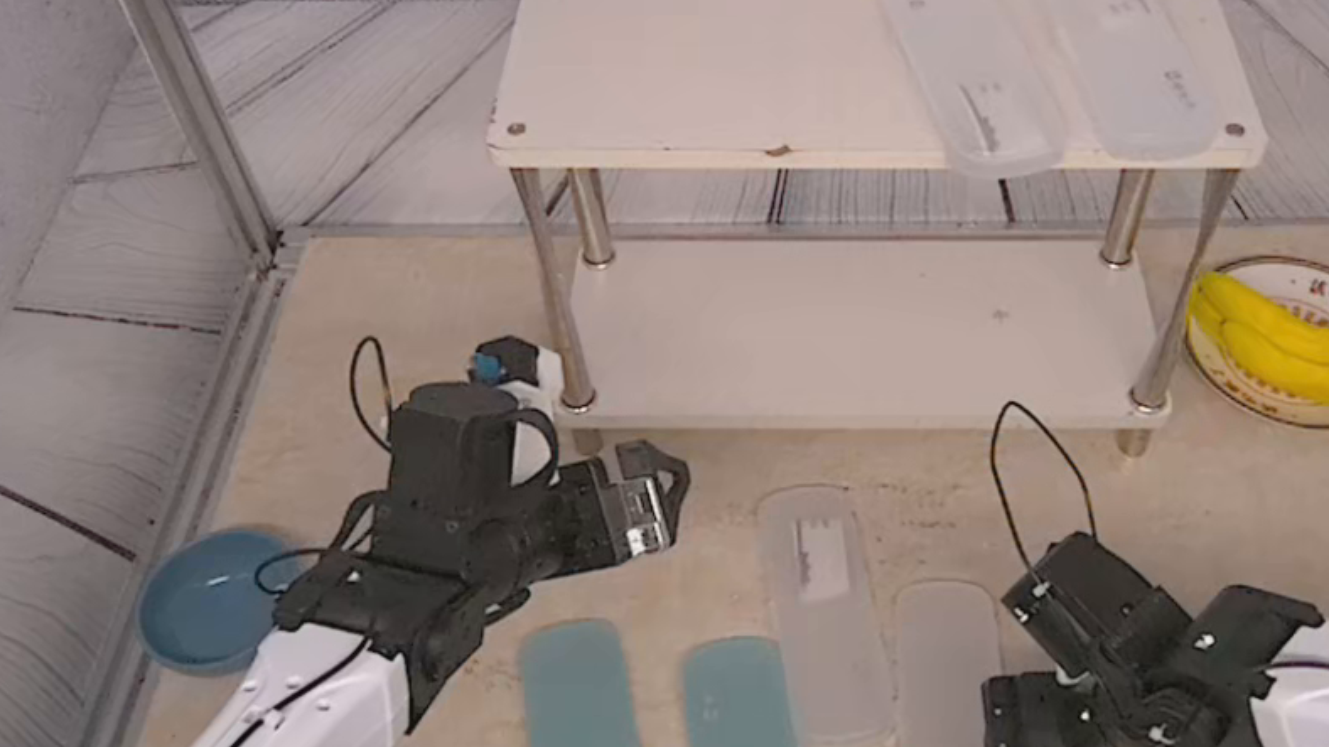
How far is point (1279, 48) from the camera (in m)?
1.123
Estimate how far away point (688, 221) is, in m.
1.270
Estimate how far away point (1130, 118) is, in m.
0.816
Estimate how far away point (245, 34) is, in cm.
110.6
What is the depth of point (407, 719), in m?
0.579
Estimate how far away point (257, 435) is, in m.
1.113
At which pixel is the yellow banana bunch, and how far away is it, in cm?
(1299, 356), 106.2 cm
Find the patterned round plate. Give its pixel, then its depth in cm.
(1314, 292), 117.2 cm
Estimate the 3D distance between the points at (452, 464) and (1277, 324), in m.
0.726
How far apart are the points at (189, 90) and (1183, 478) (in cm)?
91.7
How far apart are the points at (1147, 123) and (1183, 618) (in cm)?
31.6
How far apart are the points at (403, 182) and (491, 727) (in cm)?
56.0
